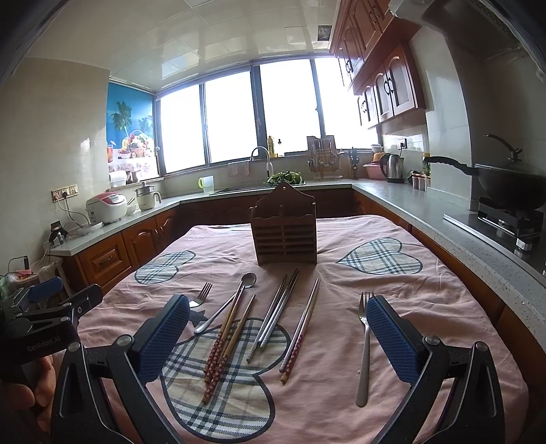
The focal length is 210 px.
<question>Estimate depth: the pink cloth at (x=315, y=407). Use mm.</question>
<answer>Approx. 159 millimetres.</answer>
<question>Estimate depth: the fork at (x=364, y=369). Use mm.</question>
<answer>Approx. 193 millimetres.</answer>
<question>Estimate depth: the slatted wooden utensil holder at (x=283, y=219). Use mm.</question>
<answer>Approx. 452 millimetres.</answer>
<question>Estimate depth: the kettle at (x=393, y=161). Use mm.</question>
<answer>Approx. 1357 millimetres.</answer>
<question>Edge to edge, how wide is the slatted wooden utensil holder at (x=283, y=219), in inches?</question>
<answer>Approx. 5.6 inches.</answer>
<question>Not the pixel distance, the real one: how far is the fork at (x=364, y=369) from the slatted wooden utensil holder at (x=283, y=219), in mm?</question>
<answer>Approx. 333 millimetres.</answer>
